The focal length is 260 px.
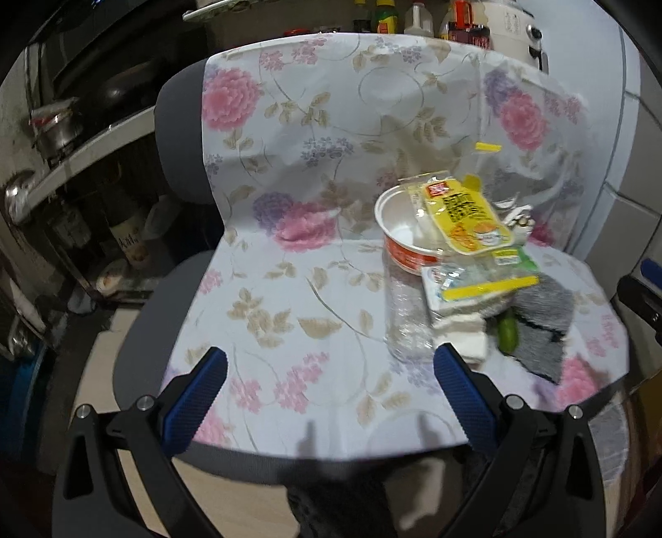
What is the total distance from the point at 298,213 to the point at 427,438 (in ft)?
1.252

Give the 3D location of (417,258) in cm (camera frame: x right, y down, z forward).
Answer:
(10.3, -1.3, 29.5)

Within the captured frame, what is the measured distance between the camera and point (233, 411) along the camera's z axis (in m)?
0.231

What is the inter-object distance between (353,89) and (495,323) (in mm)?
362

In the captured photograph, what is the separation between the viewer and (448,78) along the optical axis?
280 millimetres

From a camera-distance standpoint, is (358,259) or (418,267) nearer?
(418,267)

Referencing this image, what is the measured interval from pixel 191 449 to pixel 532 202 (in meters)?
0.665

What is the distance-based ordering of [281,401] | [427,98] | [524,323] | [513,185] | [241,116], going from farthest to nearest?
[513,185], [241,116], [427,98], [524,323], [281,401]

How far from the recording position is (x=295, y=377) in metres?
0.258

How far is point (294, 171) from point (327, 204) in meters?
0.079

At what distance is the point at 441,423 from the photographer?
204mm

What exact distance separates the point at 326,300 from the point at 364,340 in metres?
0.080

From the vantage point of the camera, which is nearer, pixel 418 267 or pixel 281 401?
pixel 281 401

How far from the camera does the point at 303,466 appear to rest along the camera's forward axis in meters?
0.188

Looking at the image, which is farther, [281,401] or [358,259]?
[358,259]

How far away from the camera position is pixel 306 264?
39.5 centimetres

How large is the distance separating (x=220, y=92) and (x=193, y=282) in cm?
31.7

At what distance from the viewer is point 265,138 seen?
34.1 centimetres

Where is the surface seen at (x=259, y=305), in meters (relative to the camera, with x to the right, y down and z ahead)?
(-0.099, 0.050, 0.342)

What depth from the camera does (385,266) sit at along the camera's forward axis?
1.202 ft

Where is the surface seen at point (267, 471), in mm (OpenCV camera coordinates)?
(-63, 197, 188)

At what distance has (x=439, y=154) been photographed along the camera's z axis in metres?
0.347

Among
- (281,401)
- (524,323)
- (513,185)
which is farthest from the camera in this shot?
(513,185)
